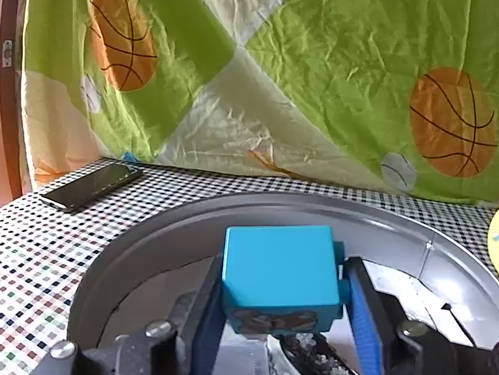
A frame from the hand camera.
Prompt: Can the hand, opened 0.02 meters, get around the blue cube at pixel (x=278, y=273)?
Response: no

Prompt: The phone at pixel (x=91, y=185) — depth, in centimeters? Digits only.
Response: 41

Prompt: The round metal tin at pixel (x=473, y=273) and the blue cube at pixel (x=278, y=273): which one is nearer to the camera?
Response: blue cube

